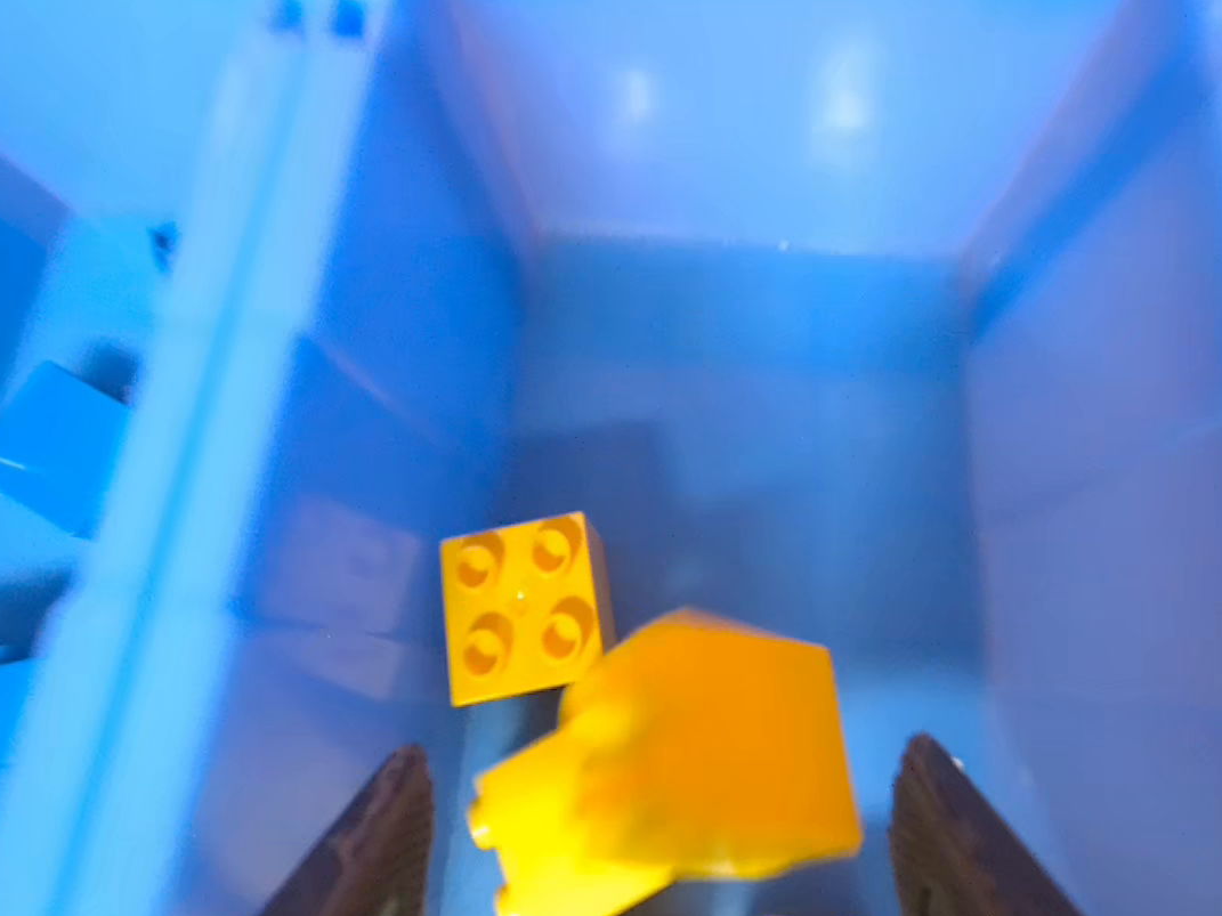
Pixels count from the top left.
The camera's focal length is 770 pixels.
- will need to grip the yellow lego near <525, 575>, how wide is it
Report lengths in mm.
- 34 mm.
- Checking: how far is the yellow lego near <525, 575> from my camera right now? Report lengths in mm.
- 163 mm.
